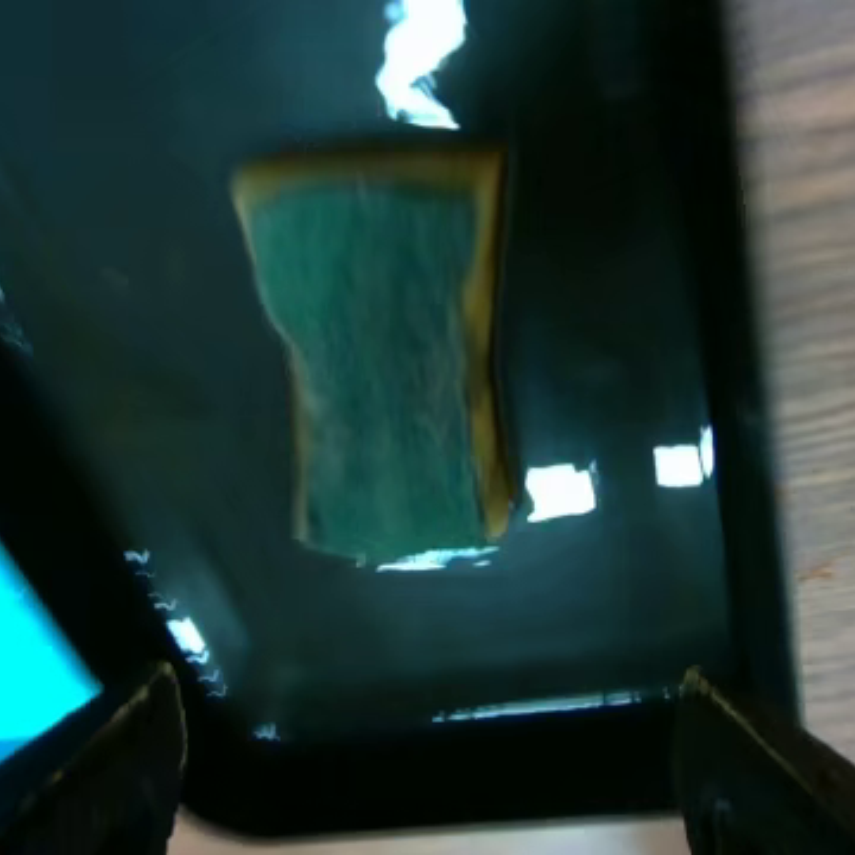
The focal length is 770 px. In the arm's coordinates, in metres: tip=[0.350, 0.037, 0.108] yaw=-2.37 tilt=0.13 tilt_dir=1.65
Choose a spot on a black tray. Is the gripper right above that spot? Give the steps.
Black tray: at (435, 697)
Where the gripper would land: (460, 381)
Gap right in the image ≈ -0.007 m
Gap up in the image ≈ -0.127 m
Image right, in the arm's axes = (cos(yaw), sin(yaw)) = (cos(-2.37), sin(-2.37)) = (-0.717, -0.697)
Image up, in the arm's axes = (-sin(yaw), cos(yaw)) = (0.697, -0.717)
Move = gap right * image right + gap up * image up = -0.007 * (-0.717, -0.697) + (-0.127) * (0.697, -0.717) = (-0.084, 0.096) m
New position = tip + move = (0.350, 0.037) + (-0.084, 0.096) = (0.266, 0.133) m
Distance to move = sqrt((-0.084)^2 + 0.096^2) = 0.128 m
Lined up (within 0.02 m)? 0.128 >= 0.02, so no
